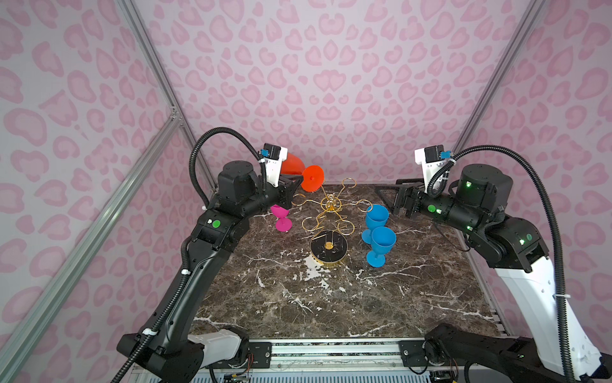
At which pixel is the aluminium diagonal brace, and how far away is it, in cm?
(81, 249), 55.2 cm
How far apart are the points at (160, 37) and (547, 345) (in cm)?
121.9
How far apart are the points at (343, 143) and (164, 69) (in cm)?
73.5
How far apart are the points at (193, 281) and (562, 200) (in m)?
0.955
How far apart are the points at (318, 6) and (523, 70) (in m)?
0.690
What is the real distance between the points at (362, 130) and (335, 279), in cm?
63.4
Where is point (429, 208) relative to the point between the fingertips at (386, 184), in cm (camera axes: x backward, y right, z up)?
9.5, 5.8, -5.5
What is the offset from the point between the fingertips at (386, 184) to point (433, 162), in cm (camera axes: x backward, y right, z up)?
10.9, 5.8, 3.5
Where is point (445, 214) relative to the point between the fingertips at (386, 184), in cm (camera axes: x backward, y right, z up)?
11.6, 7.8, -6.6
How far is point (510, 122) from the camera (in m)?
0.835
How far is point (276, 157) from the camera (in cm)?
52.9
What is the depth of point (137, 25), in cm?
71.9
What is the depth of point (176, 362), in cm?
38.1
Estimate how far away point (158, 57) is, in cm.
81.0
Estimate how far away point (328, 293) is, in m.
0.876
